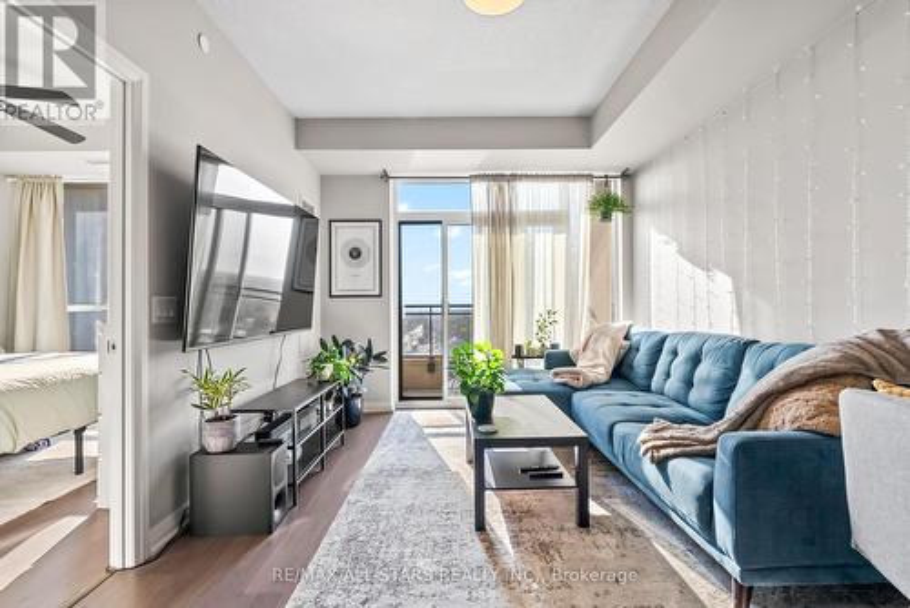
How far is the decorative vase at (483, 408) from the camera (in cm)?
250.2
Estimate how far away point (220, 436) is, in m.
2.314
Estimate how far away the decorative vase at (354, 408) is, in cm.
423.4
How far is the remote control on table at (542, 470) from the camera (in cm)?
248.4
